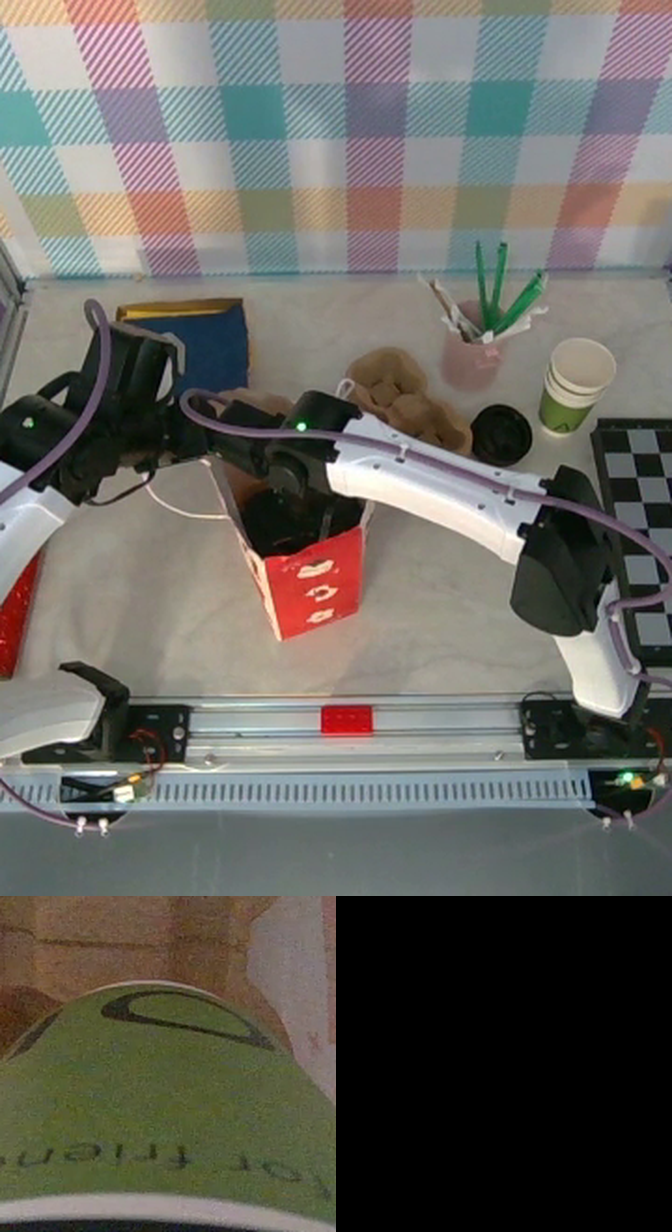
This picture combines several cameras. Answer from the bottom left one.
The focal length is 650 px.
In this image, the depth of the takeout coffee at x=139, y=1096 is roughly seventy-four millimetres.
Of the two, the spot at x=187, y=1027 and the spot at x=76, y=1096, the one nearest the camera is the spot at x=76, y=1096.
The spot at x=280, y=1226 lies at roughly fifty-six millimetres from the camera.
Measured from the camera, the spot at x=24, y=1128 is sixty-nine millimetres away.
